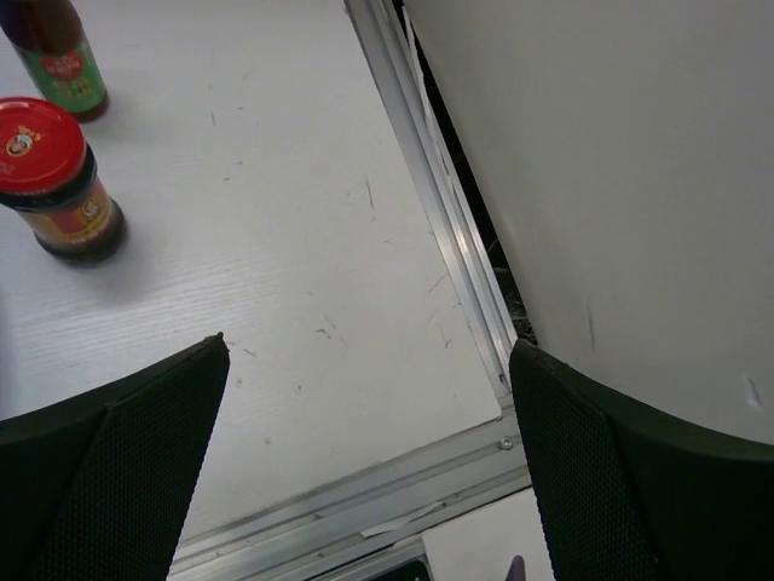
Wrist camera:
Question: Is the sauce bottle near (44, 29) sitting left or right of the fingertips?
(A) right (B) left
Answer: (B)

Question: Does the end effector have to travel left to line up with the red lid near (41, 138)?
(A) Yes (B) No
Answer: (A)

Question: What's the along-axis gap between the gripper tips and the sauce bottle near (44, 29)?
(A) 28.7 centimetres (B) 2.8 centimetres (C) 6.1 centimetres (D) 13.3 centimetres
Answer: (A)

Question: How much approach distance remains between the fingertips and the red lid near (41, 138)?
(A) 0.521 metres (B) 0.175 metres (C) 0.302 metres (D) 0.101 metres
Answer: (B)

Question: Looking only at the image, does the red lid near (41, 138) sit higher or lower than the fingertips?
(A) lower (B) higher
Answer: (B)

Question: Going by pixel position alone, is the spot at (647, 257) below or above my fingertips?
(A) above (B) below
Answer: (A)

